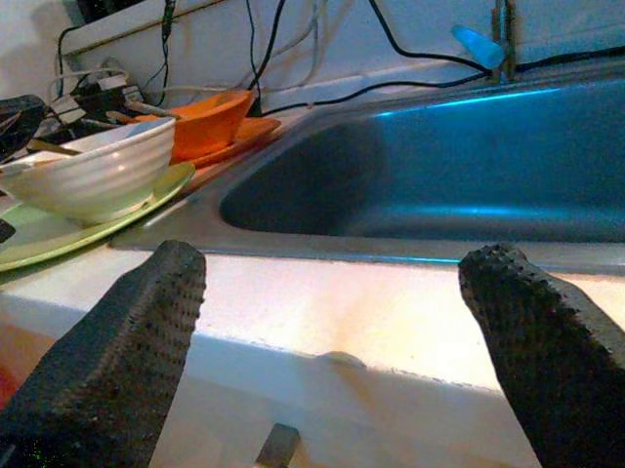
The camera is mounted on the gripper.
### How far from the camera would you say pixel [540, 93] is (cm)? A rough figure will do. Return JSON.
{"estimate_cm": 45}

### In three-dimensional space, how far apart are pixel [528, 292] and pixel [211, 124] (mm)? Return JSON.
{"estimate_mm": 460}

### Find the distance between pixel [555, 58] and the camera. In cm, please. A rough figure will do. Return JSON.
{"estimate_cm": 50}

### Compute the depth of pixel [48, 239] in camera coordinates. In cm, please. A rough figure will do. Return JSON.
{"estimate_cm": 35}

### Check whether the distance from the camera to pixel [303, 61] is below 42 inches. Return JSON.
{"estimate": true}

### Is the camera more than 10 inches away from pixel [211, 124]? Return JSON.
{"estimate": true}

